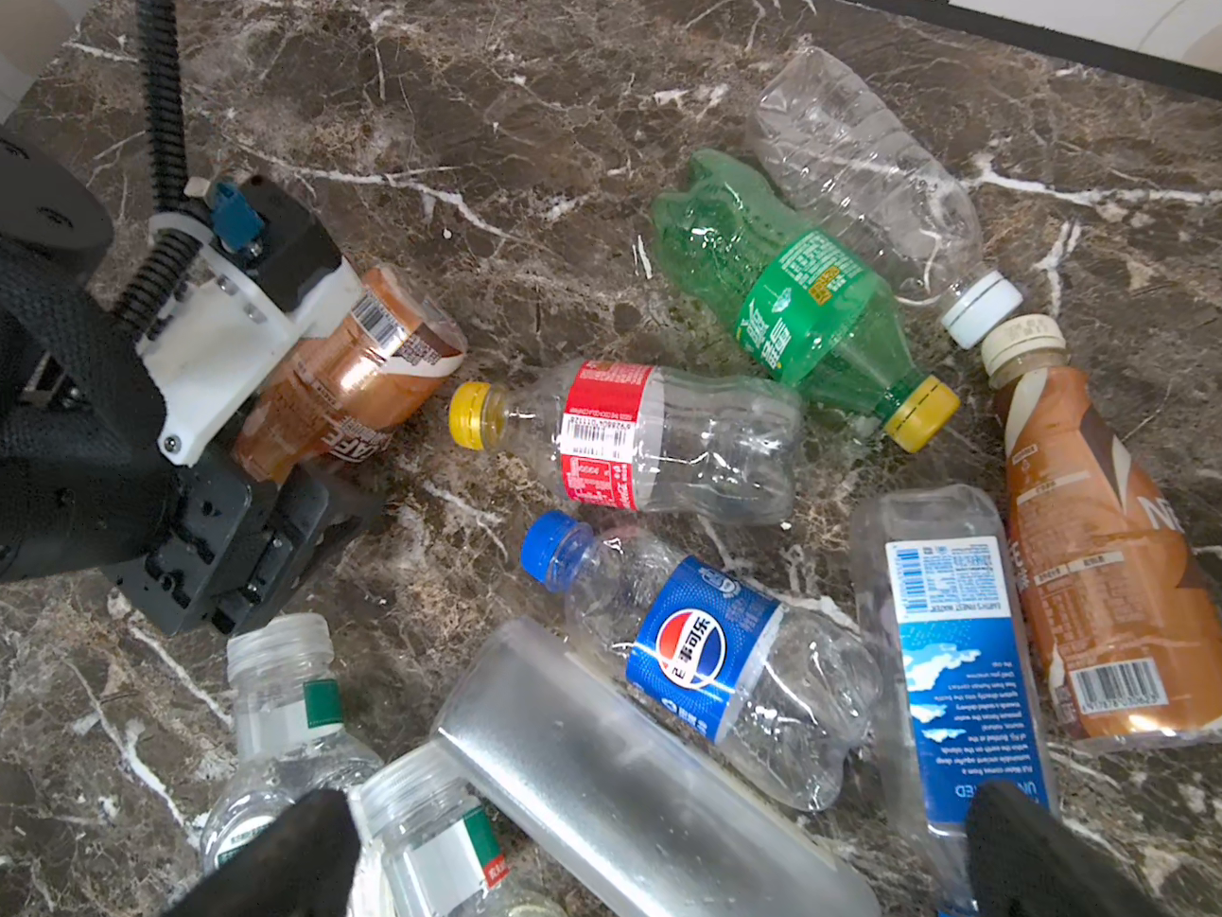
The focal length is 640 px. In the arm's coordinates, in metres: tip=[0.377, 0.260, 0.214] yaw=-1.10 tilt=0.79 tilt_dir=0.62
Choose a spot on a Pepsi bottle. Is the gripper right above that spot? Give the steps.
Pepsi bottle: at (752, 668)
Going straight down, the gripper lands at: (713, 733)
Offset right in the image ≈ 0.015 m
Offset up in the image ≈ 0.021 m
Image right, in the arm's axes = (cos(yaw), sin(yaw)) = (cos(-1.10), sin(-1.10)) = (0.454, -0.891)
Image up, in the arm's axes = (-sin(yaw), cos(yaw)) = (0.891, 0.454)
Move = offset right · image right + offset up · image up = 0.015 · (0.454, -0.891) + 0.021 · (0.891, 0.454) = (0.026, -0.004) m
Target = tip + move = (0.377, 0.260) + (0.026, -0.004) = (0.403, 0.256) m
Length of the move = √(0.026² + (-0.004)²) = 0.026 m
Lined up (within 0.02 m)? 0.026 ≥ 0.02, so no
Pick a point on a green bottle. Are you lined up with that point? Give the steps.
Green bottle: at (803, 302)
Going straight down, the gripper lands at: (713, 733)
Offset right in the image ≈ 0.045 m
Offset up in the image ≈ 0.158 m
Image right, in the arm's axes = (cos(yaw), sin(yaw)) = (cos(-1.10), sin(-1.10)) = (0.454, -0.891)
Image up, in the arm's axes = (-sin(yaw), cos(yaw)) = (0.891, 0.454)
Move = offset right · image right + offset up · image up = 0.045 · (0.454, -0.891) + 0.158 · (0.891, 0.454) = (0.161, 0.032) m
Target = tip + move = (0.377, 0.260) + (0.161, 0.032) = (0.538, 0.292) m
Length of the move = √(0.161² + 0.032²) = 0.164 m
Lined up (within 0.02 m)? 0.164 ≥ 0.02, so no
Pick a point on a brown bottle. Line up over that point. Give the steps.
Brown bottle: at (1137, 661)
Going straight down, the gripper lands at: (713, 733)
Offset right in the image ≈ 0.145 m
Offset up in the image ≈ 0.022 m
Image right, in the arm's axes = (cos(yaw), sin(yaw)) = (cos(-1.10), sin(-1.10)) = (0.454, -0.891)
Image up, in the arm's axes = (-sin(yaw), cos(yaw)) = (0.891, 0.454)
Move = offset right · image right + offset up · image up = 0.145 · (0.454, -0.891) + 0.022 · (0.891, 0.454) = (0.085, -0.119) m
Target = tip + move = (0.377, 0.260) + (0.085, -0.119) = (0.462, 0.141) m
Length of the move = √(0.085² + (-0.119)²) = 0.146 m
Lined up before moving (within 0.02 m)? 0.146 ≥ 0.02, so no
